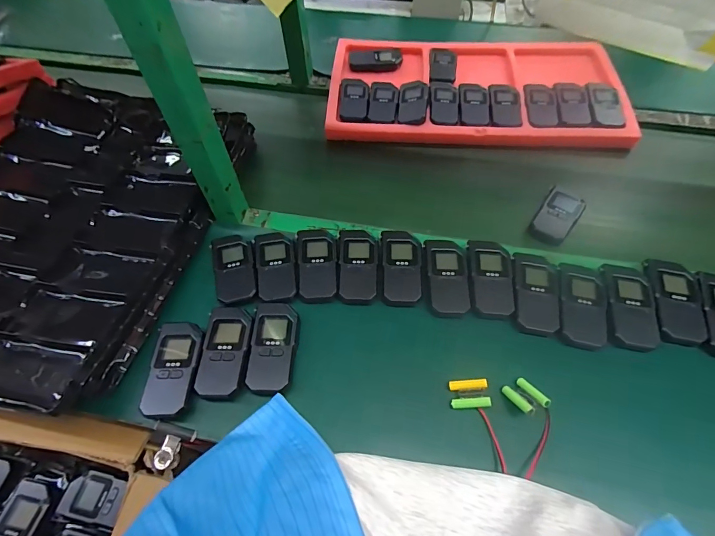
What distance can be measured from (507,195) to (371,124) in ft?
0.993

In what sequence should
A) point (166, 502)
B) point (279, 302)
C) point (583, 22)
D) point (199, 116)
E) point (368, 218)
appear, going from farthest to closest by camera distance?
point (368, 218) > point (279, 302) > point (199, 116) > point (583, 22) > point (166, 502)

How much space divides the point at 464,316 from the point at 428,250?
10.6 centimetres

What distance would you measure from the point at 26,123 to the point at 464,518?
2.745 ft

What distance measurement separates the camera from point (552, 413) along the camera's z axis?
17.44 inches

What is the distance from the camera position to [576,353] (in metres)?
0.460

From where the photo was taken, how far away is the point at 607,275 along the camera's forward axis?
19.89 inches

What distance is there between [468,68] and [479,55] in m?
0.055

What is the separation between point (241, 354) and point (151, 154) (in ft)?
1.380

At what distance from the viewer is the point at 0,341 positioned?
0.441 m

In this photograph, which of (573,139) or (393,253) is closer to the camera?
(393,253)

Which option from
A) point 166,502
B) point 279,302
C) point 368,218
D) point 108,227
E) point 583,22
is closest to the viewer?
point 166,502

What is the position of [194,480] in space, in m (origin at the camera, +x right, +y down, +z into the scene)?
(-0.083, 0.108, 0.188)

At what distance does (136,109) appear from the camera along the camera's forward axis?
631 millimetres

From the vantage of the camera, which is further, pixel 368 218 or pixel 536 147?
pixel 368 218

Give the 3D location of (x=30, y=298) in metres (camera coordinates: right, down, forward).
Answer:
(-0.423, 0.040, 0.478)

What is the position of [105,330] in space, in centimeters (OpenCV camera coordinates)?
(-30.0, 7.5, 43.9)

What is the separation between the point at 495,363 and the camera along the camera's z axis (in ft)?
1.531

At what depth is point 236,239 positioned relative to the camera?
55.6 centimetres

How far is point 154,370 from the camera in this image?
443 millimetres

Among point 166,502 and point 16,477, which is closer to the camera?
point 166,502

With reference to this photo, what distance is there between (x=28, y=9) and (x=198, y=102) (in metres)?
1.123

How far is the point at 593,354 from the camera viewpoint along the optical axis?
456mm
